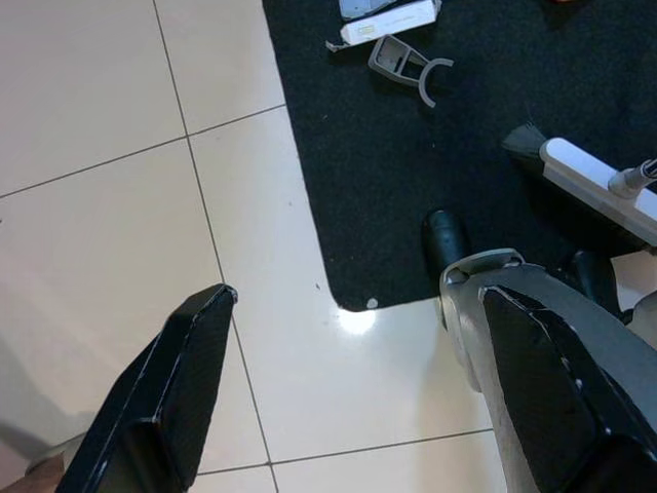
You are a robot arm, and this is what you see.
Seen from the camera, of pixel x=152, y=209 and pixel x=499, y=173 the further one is pixel x=152, y=209.
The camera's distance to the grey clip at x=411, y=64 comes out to 24.4 in.
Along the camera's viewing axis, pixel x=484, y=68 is 24.2 in out.
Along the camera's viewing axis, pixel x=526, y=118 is 24.0 in out.
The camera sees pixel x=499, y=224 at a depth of 24.7 in.
